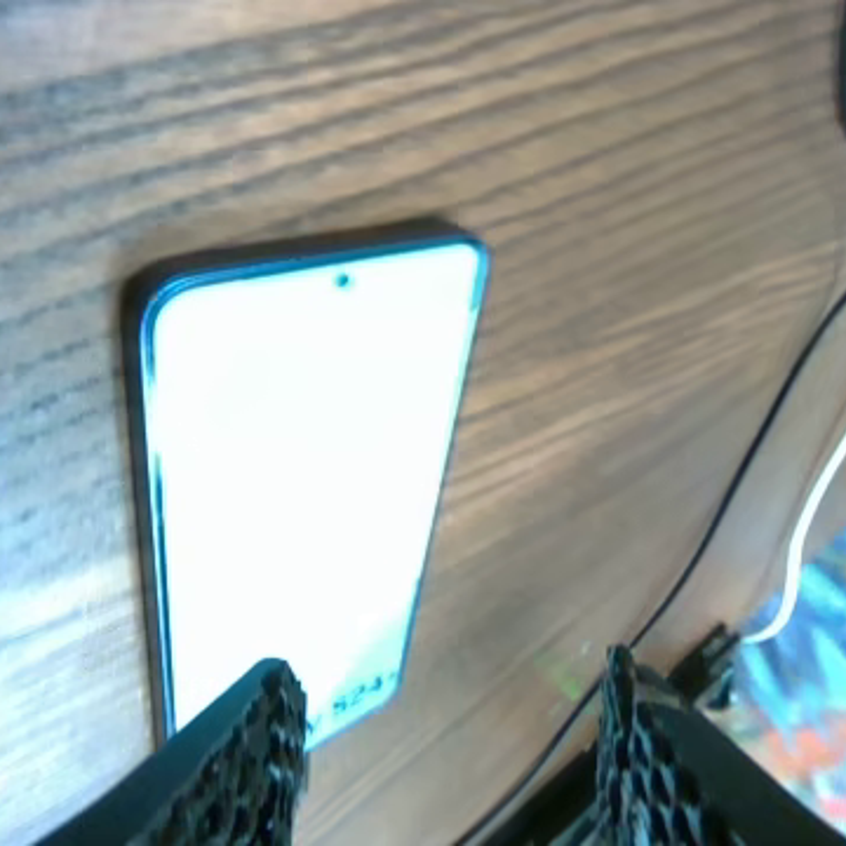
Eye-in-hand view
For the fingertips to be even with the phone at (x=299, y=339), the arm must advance 6.3 cm.
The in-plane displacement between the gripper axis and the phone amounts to 2.9 cm left and 2.4 cm up.
